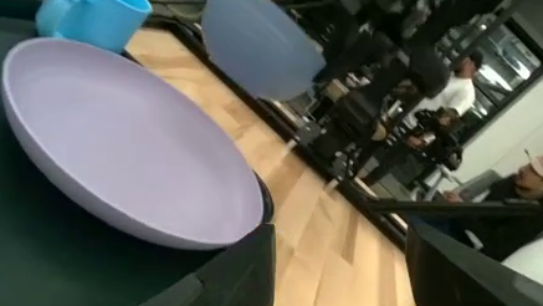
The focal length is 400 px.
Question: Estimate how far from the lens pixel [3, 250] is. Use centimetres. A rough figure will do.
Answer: 24 centimetres

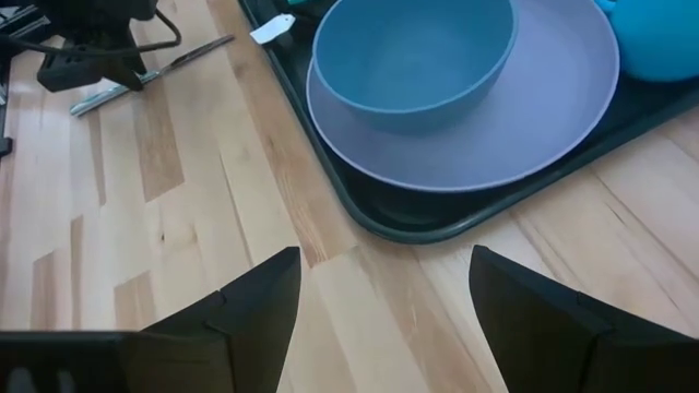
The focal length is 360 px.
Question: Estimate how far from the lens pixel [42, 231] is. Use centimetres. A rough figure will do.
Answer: 37 centimetres

